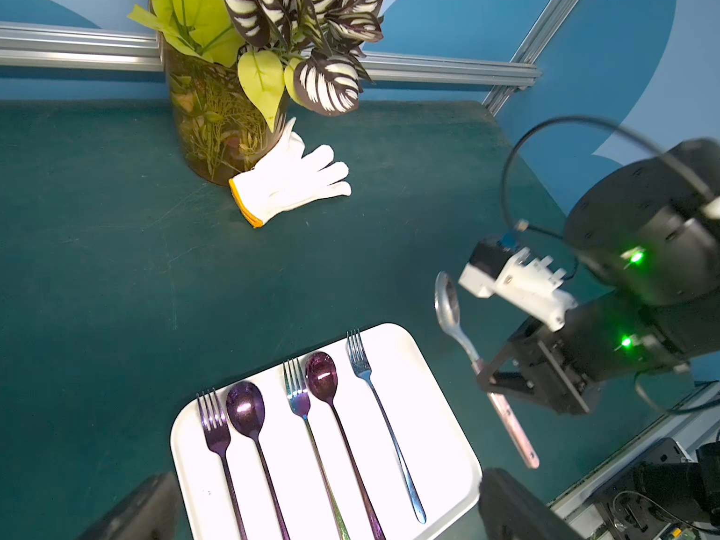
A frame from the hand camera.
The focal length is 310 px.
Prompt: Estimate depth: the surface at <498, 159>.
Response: 70.9 centimetres

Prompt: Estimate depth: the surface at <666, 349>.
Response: 21.9 centimetres

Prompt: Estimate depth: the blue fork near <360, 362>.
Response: 38.5 centimetres

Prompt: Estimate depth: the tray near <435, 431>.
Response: 38.3 centimetres

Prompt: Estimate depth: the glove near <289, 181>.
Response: 46.0 centimetres

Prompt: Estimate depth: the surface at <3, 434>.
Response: 23.5 centimetres

